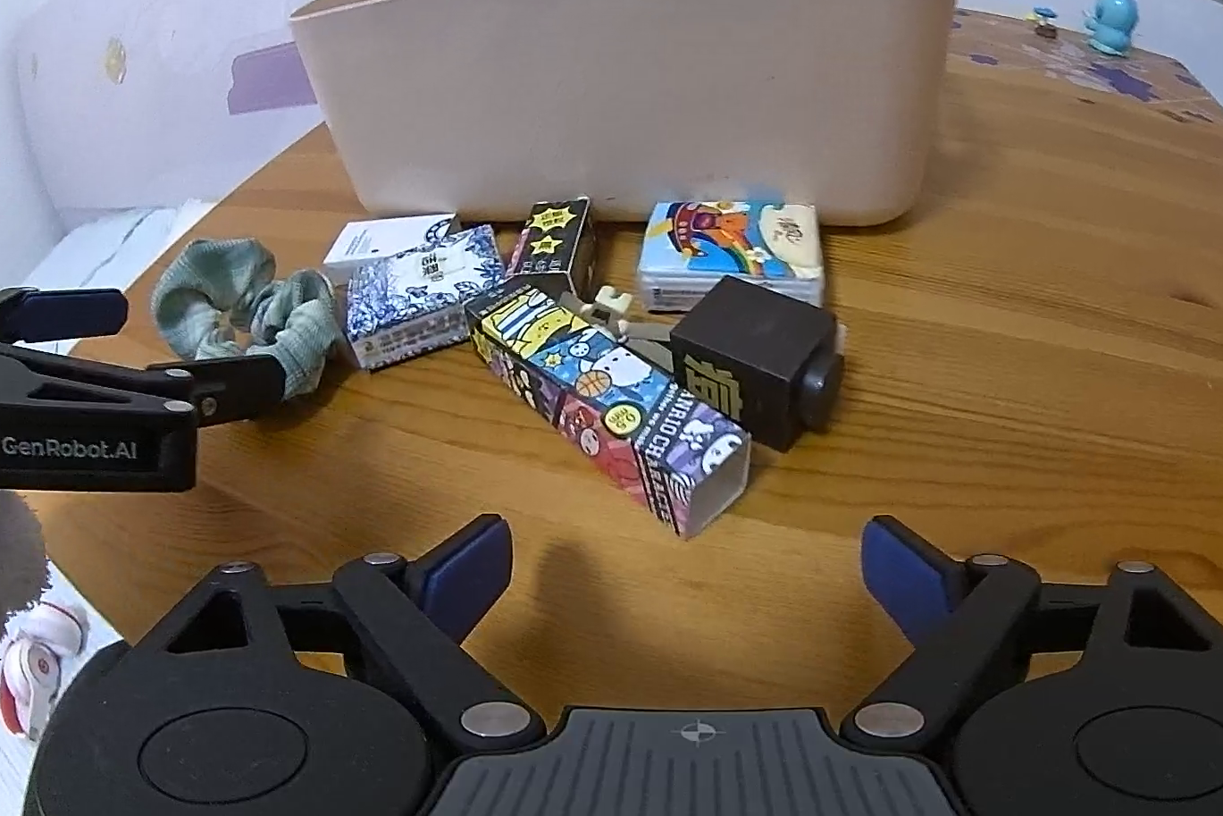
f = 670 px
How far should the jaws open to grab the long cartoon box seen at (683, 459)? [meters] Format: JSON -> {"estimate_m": 0.033}
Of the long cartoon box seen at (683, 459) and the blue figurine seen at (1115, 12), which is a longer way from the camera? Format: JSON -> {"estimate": "blue figurine"}
